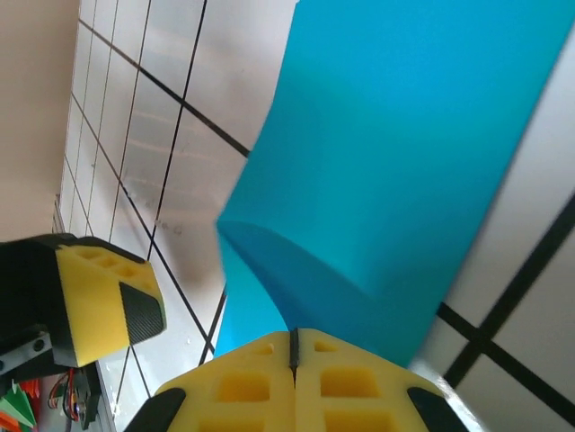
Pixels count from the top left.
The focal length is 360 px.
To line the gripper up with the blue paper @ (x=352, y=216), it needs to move 1.9 cm right.
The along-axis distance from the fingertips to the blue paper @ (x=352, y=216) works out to 3.5 cm.
